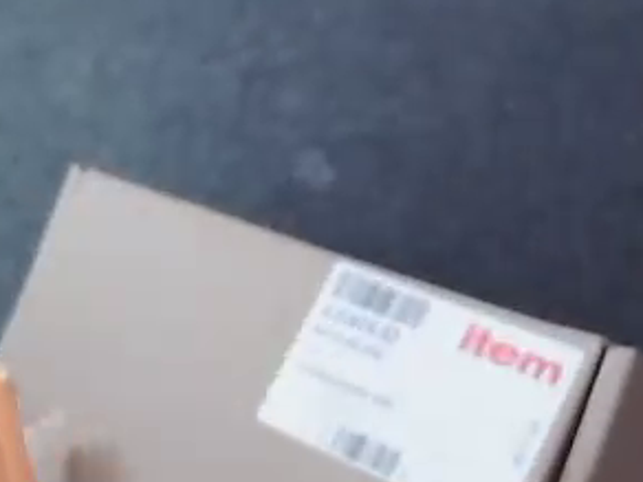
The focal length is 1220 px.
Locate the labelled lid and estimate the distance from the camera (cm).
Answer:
(313, 469), 28.1 cm

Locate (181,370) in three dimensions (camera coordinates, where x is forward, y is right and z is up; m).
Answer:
(0.309, -0.036, -0.033)

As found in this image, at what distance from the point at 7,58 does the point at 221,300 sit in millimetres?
254

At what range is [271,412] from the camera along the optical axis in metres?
0.291

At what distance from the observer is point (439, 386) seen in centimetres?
27.2

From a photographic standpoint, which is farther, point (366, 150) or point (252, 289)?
point (366, 150)

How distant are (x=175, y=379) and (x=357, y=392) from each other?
0.054m

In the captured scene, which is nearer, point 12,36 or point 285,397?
point 285,397

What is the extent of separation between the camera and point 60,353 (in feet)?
1.091

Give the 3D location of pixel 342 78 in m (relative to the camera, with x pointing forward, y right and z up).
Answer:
(0.424, 0.007, 0.057)

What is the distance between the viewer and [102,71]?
0.482 metres

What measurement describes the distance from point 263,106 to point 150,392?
0.507 ft

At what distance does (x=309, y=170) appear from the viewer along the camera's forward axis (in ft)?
1.375

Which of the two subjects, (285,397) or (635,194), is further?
(635,194)

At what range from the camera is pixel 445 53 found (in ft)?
1.338

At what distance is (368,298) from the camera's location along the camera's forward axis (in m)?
0.288

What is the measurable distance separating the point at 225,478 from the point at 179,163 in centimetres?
18.0

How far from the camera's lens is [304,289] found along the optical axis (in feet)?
0.976
